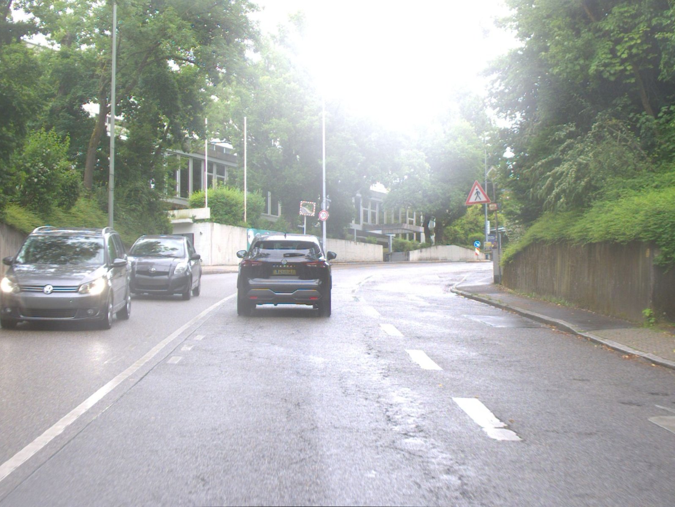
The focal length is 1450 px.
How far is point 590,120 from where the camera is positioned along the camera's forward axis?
106 ft

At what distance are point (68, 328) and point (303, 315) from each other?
5.66 meters

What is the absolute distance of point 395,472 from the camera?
367 inches

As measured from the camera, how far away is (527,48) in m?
37.2

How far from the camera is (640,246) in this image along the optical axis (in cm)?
2663

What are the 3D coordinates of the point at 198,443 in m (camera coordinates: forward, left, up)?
(10.44, 1.01, -1.37)

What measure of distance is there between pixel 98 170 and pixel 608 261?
28.9m

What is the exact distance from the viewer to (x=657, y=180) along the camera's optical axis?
2787cm

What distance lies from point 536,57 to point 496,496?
30.3 metres

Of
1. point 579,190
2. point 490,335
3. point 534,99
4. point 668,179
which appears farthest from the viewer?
point 534,99

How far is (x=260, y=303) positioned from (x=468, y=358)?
31.2ft

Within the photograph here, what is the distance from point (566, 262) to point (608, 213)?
6040 millimetres

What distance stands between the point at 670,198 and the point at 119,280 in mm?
9613

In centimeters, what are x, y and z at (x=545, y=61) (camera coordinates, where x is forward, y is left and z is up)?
(3745, -538, 492)

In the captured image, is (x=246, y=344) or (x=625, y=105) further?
(x=625, y=105)

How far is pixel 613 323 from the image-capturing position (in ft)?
82.3

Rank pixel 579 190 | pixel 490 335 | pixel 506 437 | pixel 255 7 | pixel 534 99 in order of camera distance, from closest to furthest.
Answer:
1. pixel 506 437
2. pixel 490 335
3. pixel 579 190
4. pixel 534 99
5. pixel 255 7

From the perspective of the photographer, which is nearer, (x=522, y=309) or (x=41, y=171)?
(x=522, y=309)

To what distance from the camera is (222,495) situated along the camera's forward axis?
27.1 feet

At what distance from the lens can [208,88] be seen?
204 feet

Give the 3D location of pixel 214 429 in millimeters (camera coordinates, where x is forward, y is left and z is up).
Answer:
(11199, 954, -1349)

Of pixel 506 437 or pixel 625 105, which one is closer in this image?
pixel 506 437

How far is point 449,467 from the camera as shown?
963cm
